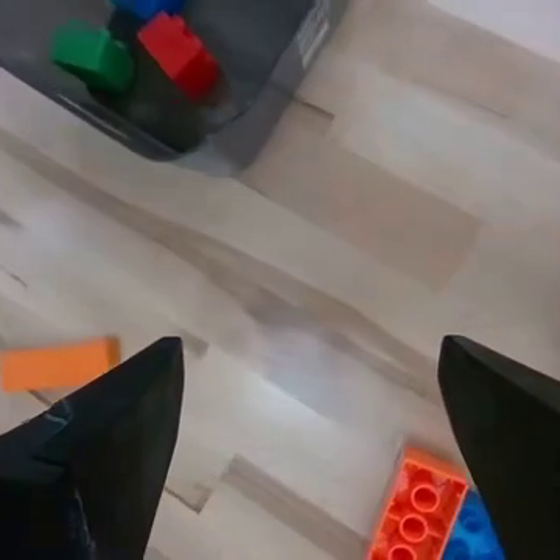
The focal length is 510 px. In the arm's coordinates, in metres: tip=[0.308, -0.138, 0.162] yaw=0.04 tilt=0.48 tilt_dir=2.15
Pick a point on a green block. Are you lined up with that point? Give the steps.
Green block: at (89, 53)
Where the gripper would land: (378, 327)
Error right in the picture ≈ -0.144 m
Error up in the picture ≈ 0.144 m
Picture right, in the arm's axes = (cos(yaw), sin(yaw)) = (cos(0.04), sin(0.04)) = (0.999, 0.040)
Picture up, in the arm's axes = (-sin(yaw), cos(yaw)) = (-0.040, 0.999)
Move = error right × picture right + error up × picture up = -0.144 × (0.999, 0.040) + 0.144 × (-0.040, 0.999) = (-0.150, 0.138) m
New position = tip + move = (0.308, -0.138) + (-0.150, 0.138) = (0.158, 0.000) m
Distance to move = √((-0.150)² + 0.138²) = 0.204 m
Lined up (within 0.02 m)? 0.204 ≥ 0.02, so no
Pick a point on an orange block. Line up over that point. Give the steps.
Orange block: at (58, 366)
Where the gripper would land: (378, 327)
Error right in the picture ≈ -0.182 m
Error up in the picture ≈ -0.025 m
Picture right, in the arm's axes = (cos(yaw), sin(yaw)) = (cos(0.04), sin(0.04)) = (0.999, 0.040)
Picture up, in the arm's axes = (-sin(yaw), cos(yaw)) = (-0.040, 0.999)
Move = error right × picture right + error up × picture up = -0.182 × (0.999, 0.040) + (-0.025) × (-0.040, 0.999) = (-0.181, -0.032) m
New position = tip + move = (0.308, -0.138) + (-0.181, -0.032) = (0.127, -0.170) m
Distance to move = √((-0.181)² + (-0.032)²) = 0.184 m
Lined up before the move (within 0.02 m)? 0.184 ≥ 0.02, so no
